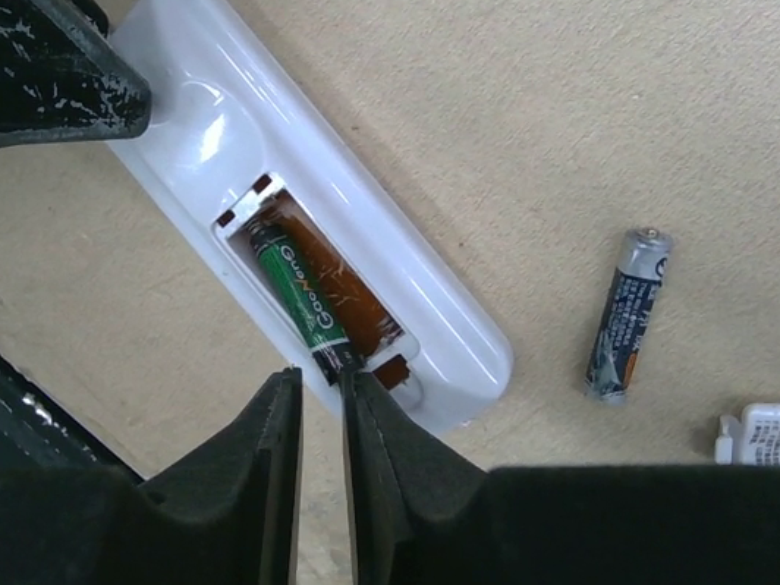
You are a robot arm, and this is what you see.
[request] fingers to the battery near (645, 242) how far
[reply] Close to 7.9 cm.
